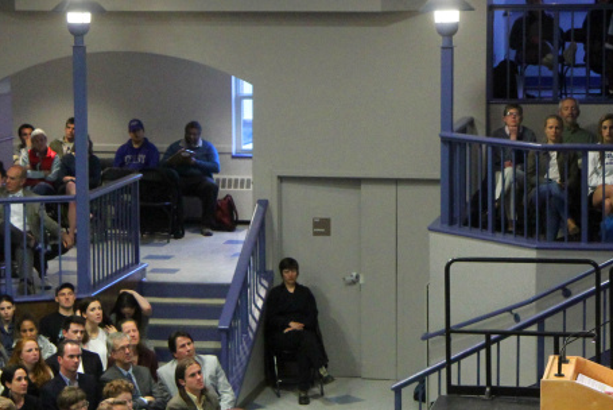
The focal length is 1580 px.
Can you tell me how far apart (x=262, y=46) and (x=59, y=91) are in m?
3.91

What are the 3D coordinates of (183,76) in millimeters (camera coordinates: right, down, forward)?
(-1344, -1410, 17307)

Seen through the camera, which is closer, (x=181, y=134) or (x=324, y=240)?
(x=324, y=240)

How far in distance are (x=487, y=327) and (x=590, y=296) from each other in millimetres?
1532

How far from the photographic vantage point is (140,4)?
46.5 ft

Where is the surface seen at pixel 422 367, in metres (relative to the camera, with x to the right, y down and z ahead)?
(1.07, 1.50, 14.60)

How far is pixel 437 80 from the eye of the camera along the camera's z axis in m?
14.2

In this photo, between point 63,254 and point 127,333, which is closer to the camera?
point 127,333

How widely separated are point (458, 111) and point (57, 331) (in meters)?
4.56

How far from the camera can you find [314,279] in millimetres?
14823

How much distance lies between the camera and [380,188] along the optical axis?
572 inches

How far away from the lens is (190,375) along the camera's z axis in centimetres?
1018

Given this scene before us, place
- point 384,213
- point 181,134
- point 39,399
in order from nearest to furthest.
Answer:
point 39,399 → point 384,213 → point 181,134

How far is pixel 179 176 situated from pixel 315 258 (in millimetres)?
1879

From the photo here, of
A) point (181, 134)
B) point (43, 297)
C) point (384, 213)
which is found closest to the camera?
point (43, 297)

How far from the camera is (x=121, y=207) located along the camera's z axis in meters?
13.2

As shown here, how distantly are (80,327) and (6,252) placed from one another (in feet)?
4.78

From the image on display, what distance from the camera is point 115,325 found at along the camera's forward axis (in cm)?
1159

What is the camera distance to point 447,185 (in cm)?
1254

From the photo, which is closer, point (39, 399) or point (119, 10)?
point (39, 399)

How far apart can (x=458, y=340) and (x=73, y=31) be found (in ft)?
12.7

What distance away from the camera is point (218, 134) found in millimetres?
17314

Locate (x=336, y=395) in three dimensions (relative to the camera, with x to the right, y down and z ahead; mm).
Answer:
(263, 1698, 14081)
